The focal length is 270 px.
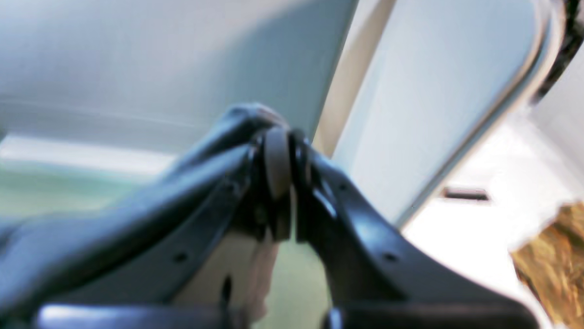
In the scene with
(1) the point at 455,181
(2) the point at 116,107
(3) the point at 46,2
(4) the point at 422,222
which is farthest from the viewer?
(1) the point at 455,181

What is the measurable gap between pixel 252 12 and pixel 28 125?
0.486m

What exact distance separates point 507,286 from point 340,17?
64.3 centimetres

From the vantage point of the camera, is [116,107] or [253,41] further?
[116,107]

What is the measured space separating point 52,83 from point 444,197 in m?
0.897

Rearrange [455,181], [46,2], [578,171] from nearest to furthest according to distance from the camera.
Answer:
[46,2], [455,181], [578,171]

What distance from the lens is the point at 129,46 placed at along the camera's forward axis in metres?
0.398

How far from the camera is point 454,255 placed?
0.601 metres

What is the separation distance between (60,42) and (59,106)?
130 millimetres

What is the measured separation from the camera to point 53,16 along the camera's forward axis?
36.8 cm

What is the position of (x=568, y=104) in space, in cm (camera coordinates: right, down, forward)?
(106.2, -23.1, 102.6)

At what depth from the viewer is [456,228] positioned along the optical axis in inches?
26.06

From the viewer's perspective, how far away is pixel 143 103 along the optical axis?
0.464 m

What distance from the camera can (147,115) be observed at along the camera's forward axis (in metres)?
0.482

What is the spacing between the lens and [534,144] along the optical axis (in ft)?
3.564

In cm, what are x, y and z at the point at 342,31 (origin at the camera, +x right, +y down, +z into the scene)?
(7.2, -19.0, 38.4)

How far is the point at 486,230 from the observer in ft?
2.229

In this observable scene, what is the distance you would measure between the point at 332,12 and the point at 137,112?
37.0 cm

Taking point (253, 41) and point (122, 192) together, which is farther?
point (122, 192)

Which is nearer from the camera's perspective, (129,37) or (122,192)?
(129,37)

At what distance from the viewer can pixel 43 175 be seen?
0.513 metres

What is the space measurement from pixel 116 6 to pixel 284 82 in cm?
25.4

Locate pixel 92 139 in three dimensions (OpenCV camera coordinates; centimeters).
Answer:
(-39.3, -5.0, 52.0)
